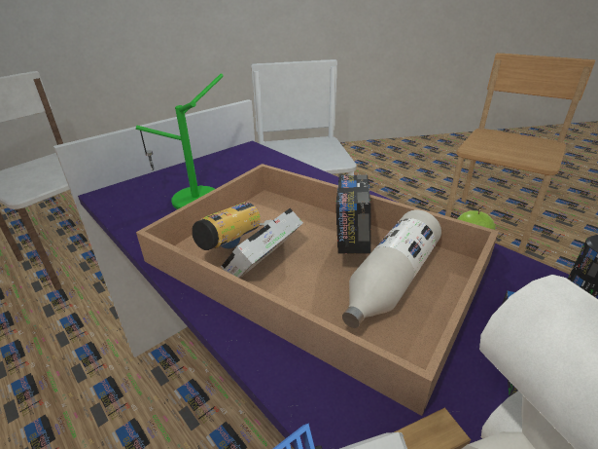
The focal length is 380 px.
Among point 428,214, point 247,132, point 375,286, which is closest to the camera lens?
point 375,286

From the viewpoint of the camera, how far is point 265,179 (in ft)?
3.42

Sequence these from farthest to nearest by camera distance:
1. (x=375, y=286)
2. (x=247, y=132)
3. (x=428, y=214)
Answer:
(x=247, y=132) → (x=428, y=214) → (x=375, y=286)

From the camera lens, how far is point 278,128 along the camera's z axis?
198.4cm

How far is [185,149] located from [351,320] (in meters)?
0.60

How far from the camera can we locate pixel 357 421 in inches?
20.08

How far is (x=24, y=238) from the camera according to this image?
6.917 ft

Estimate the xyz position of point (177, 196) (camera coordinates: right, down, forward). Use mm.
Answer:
(-327, -76, 1018)

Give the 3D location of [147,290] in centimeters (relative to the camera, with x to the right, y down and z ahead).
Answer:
(-53.9, 23.5, 134.6)

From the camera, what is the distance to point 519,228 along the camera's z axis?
211.7 cm

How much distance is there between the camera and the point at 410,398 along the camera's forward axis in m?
0.51

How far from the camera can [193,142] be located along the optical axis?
1.24 m

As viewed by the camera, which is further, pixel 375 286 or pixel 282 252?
pixel 282 252

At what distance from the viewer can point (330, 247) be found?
32.74 inches

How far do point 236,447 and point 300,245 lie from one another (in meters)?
0.72

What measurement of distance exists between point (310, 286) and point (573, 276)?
462 millimetres

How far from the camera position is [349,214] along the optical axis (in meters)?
0.68

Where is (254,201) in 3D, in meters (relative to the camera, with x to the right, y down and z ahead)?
(-0.120, -0.062, 1.012)

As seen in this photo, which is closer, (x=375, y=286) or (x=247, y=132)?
(x=375, y=286)

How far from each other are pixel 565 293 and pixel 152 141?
3.712 ft

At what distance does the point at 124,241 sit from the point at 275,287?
39.2 cm

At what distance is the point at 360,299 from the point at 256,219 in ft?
0.95
